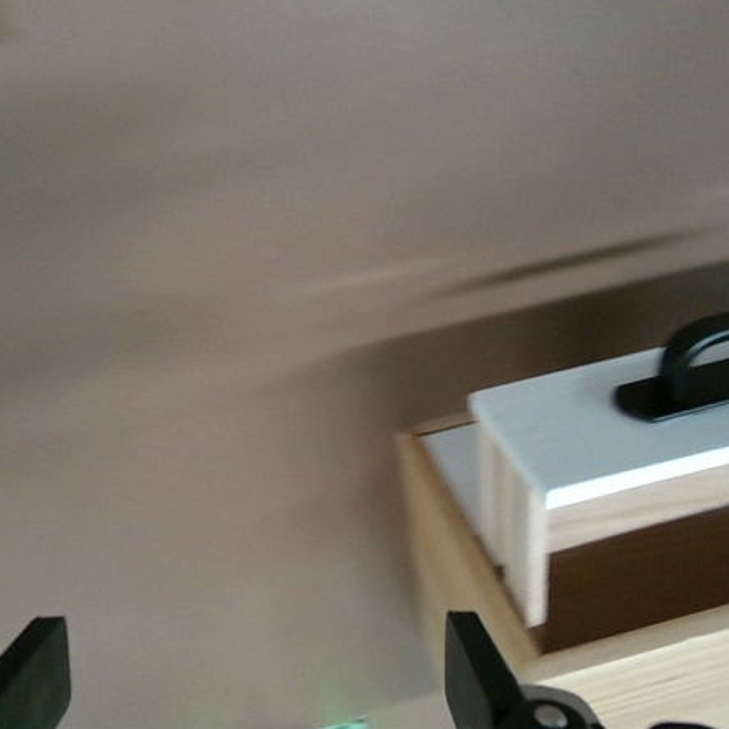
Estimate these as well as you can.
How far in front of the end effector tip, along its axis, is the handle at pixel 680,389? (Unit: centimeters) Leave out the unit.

11.4

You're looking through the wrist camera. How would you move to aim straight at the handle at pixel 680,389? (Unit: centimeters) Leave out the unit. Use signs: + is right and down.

17.4, -5.0

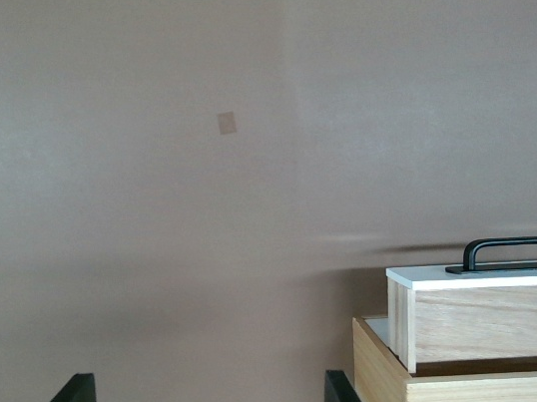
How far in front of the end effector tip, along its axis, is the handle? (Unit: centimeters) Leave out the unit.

24.8

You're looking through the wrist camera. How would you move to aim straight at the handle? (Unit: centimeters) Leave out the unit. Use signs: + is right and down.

26.5, -2.7

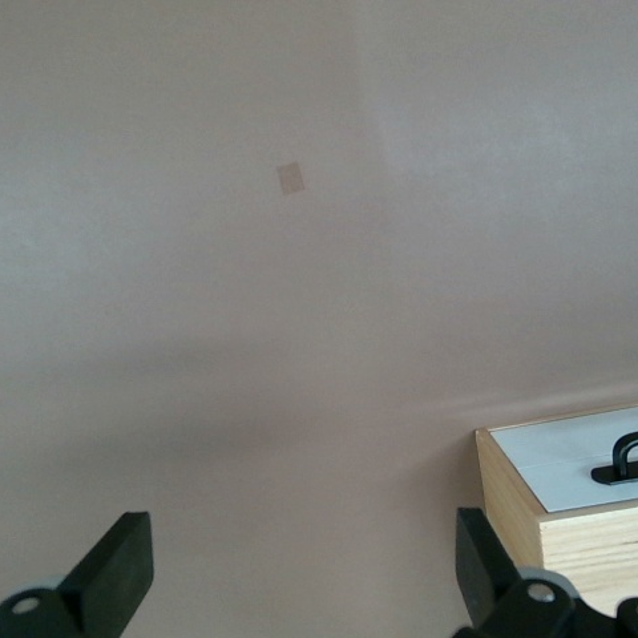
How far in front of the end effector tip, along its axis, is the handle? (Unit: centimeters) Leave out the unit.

25.1

